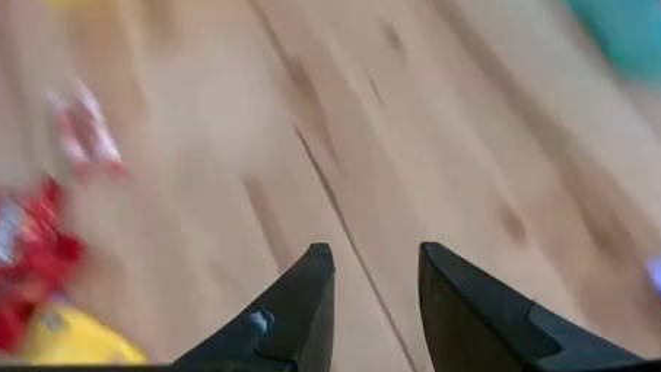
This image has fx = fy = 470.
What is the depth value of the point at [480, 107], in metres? Depth: 0.281 m.
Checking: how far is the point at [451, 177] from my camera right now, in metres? The depth is 0.268 m.
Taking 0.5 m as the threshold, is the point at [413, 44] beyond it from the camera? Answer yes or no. no
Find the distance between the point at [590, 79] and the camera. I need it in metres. About 0.273 m from the camera.
